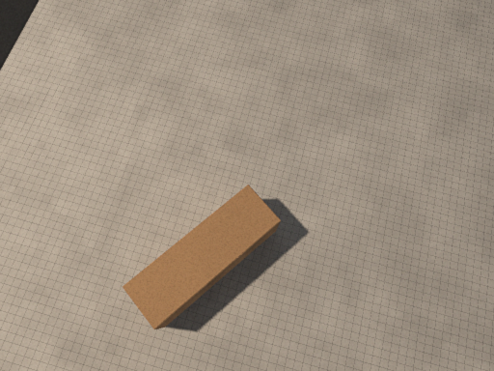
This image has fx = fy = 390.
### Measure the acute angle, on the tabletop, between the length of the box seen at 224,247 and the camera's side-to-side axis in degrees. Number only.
41

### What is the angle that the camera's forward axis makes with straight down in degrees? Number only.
18

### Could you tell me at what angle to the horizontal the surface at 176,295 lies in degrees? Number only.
0

